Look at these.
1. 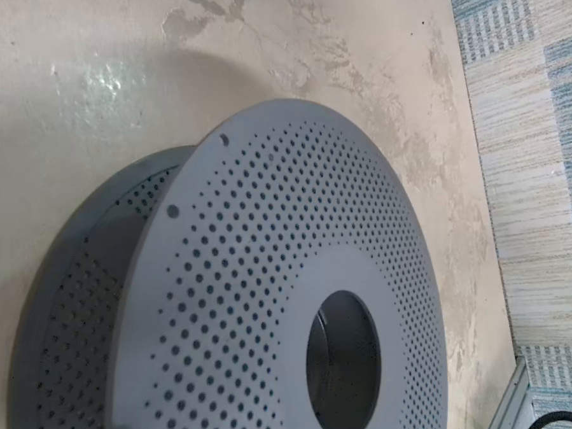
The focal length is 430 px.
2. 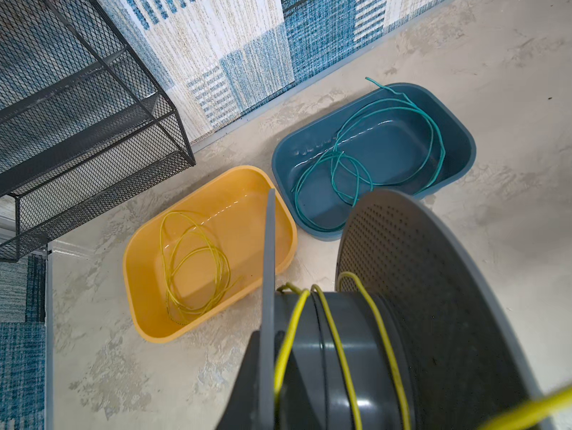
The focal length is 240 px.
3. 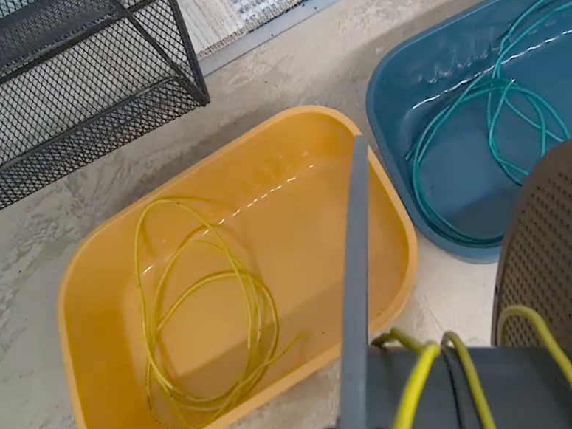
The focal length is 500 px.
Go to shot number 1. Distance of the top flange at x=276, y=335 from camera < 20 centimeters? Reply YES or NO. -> YES
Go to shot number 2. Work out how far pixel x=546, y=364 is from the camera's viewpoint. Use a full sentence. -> Pixel x=546, y=364 has a depth from the camera of 28.2 centimeters.
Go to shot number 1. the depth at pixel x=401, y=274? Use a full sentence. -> The distance from the camera to pixel x=401, y=274 is 21.5 centimeters.
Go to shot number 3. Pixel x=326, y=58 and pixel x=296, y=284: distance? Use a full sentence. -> distance from pixel x=326, y=58 to pixel x=296, y=284 is roughly 19.9 centimeters
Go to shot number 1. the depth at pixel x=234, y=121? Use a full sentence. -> Looking through the camera, pixel x=234, y=121 is about 14.0 centimeters away.
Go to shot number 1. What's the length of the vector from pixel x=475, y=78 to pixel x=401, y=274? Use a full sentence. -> From pixel x=475, y=78 to pixel x=401, y=274 it is 57.6 centimeters.
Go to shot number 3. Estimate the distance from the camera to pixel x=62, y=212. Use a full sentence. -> Looking through the camera, pixel x=62, y=212 is about 50.5 centimeters away.
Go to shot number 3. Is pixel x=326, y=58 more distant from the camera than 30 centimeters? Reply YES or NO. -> YES
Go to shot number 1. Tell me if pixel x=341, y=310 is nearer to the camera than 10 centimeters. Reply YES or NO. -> NO
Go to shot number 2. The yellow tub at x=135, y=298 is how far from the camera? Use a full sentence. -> The distance between the lens and the yellow tub at x=135, y=298 is 32.3 centimeters.
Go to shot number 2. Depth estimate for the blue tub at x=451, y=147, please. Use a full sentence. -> By my estimate, the blue tub at x=451, y=147 is 33.8 centimeters from the camera.
